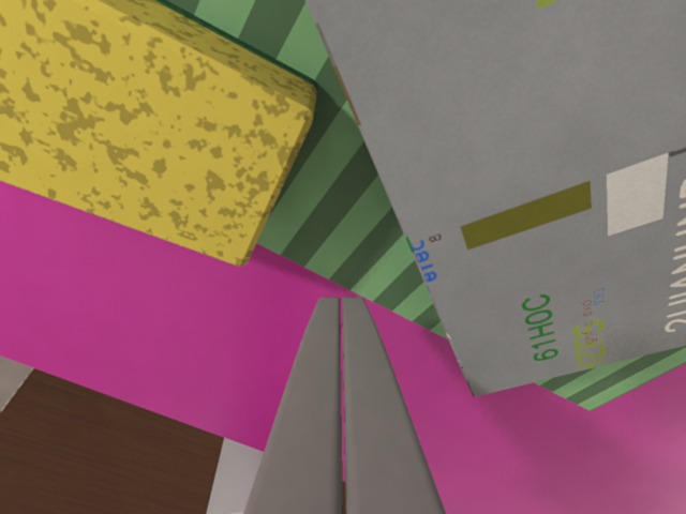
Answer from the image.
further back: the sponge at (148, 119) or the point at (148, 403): the point at (148, 403)
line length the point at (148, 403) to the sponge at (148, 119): 20.2 centimetres
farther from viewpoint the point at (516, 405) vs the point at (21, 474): the point at (21, 474)
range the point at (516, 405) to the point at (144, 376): 23.0 centimetres
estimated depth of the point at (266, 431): 26.0 centimetres
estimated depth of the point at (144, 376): 22.1 centimetres
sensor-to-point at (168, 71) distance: 9.1 centimetres
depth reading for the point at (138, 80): 9.2 centimetres
